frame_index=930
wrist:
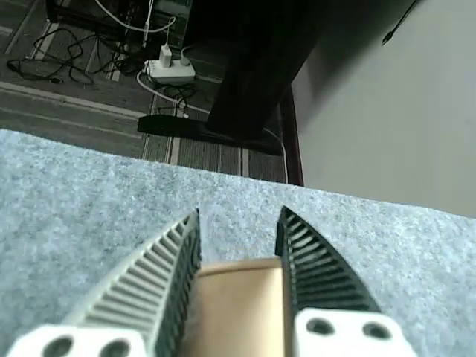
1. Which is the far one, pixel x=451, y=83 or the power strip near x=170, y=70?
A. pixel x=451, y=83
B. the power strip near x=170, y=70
B
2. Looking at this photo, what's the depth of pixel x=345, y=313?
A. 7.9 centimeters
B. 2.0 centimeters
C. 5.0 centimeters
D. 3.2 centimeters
A
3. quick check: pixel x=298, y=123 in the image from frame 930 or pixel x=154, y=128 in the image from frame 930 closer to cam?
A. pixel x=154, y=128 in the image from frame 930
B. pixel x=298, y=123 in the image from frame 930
A
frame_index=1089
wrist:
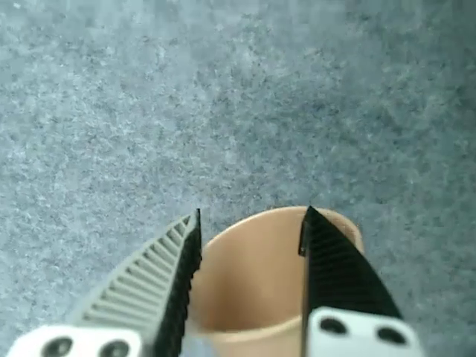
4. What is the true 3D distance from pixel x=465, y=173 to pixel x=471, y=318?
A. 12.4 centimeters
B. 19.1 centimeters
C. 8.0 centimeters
C
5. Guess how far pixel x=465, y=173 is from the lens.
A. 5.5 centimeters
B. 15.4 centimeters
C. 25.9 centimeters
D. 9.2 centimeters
B
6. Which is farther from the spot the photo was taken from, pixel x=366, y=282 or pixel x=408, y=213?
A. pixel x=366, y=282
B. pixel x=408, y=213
B
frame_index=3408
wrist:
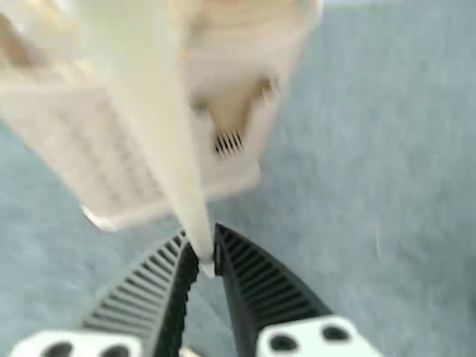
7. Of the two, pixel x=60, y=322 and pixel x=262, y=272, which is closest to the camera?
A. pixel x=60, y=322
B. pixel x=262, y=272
B
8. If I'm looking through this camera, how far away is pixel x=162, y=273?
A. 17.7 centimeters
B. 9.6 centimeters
B
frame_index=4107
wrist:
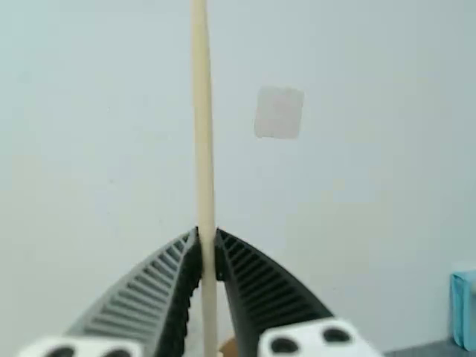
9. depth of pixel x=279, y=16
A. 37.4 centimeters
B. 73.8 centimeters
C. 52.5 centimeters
A
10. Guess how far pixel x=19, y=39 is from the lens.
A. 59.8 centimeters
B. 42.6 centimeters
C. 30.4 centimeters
C
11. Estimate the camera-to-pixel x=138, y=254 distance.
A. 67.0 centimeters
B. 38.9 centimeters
B
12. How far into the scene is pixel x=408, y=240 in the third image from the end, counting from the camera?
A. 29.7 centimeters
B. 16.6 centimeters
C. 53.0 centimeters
B
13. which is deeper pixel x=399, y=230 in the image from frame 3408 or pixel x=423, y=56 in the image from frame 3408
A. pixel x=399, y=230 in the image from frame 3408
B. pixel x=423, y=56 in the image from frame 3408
B
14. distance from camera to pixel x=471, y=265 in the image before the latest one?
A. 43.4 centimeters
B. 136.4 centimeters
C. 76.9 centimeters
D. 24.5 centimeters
D
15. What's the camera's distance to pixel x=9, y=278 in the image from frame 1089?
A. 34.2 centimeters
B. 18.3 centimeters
B
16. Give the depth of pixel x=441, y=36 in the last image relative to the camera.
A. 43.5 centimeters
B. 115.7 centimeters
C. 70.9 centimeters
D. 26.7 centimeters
A
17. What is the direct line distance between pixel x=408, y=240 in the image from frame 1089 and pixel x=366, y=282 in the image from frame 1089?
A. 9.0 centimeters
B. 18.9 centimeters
A
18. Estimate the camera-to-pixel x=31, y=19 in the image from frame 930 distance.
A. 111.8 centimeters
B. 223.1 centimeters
A
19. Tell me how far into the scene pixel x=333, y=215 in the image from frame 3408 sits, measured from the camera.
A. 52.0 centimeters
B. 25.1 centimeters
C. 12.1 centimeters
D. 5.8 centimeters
B
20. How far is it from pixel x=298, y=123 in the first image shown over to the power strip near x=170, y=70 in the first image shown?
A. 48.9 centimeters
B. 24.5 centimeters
A
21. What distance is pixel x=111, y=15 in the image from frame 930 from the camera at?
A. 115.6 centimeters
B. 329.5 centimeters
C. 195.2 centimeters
A
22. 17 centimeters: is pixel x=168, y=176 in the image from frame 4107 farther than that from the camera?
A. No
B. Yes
B
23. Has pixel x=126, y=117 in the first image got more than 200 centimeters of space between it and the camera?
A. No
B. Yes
A
